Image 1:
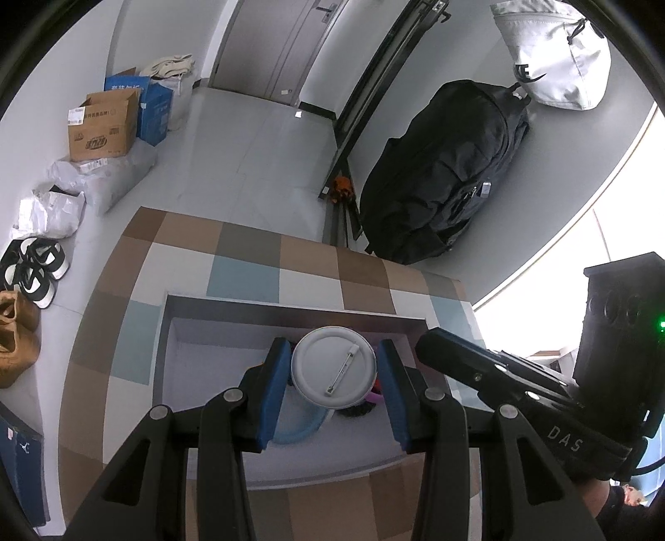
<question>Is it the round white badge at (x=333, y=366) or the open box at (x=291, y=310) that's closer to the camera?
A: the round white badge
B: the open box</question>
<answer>A</answer>
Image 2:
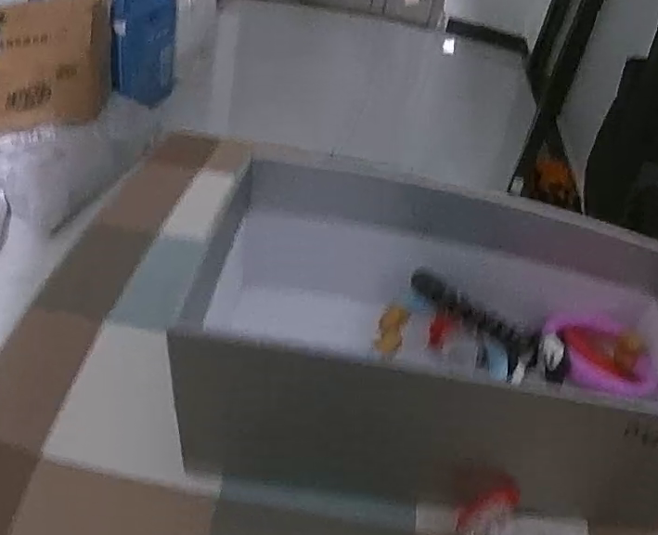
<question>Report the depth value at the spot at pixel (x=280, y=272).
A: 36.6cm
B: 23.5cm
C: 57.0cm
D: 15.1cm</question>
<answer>B</answer>
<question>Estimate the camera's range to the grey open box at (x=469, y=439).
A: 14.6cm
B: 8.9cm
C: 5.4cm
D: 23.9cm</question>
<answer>A</answer>
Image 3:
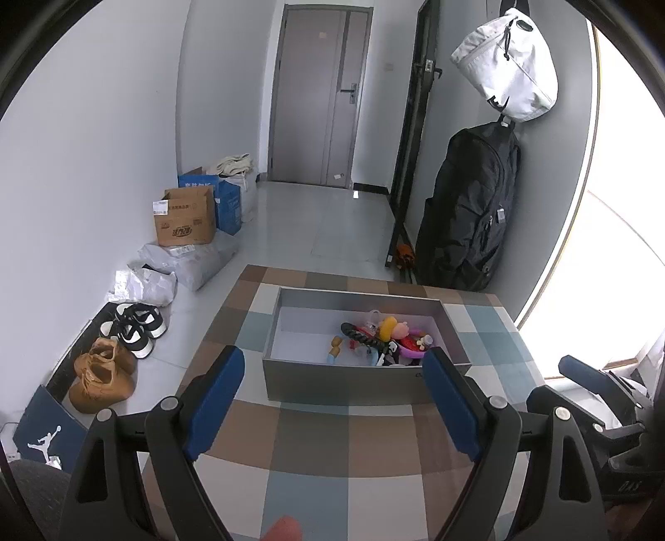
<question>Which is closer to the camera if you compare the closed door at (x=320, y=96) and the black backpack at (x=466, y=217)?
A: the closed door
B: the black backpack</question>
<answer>B</answer>
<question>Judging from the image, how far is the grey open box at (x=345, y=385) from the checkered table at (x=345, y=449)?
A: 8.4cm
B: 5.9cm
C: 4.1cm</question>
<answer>B</answer>
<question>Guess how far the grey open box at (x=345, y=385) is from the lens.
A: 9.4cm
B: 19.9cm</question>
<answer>B</answer>
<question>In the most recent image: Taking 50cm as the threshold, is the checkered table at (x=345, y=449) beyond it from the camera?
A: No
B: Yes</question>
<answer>A</answer>
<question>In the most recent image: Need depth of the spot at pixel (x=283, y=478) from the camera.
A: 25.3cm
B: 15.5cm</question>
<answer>B</answer>
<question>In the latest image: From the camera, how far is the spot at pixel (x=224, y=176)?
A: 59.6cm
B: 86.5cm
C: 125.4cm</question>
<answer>C</answer>
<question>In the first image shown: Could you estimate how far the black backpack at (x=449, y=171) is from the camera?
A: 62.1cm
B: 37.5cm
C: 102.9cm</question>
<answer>B</answer>
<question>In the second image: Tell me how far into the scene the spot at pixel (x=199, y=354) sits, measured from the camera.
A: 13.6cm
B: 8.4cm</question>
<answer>A</answer>
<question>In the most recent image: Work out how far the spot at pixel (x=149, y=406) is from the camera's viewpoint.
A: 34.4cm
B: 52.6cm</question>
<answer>B</answer>
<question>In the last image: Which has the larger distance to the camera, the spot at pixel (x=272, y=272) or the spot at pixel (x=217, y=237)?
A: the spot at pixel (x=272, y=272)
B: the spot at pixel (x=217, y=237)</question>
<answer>B</answer>
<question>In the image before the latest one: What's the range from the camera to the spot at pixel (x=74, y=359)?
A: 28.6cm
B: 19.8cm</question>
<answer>B</answer>
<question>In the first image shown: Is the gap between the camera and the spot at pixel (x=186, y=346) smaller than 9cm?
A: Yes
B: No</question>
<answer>B</answer>
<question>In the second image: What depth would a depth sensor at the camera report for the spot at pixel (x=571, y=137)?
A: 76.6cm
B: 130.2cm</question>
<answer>B</answer>
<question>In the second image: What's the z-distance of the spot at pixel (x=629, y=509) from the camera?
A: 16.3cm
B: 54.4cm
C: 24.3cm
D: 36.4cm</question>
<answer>A</answer>
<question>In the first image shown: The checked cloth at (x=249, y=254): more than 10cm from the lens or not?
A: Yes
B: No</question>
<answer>A</answer>
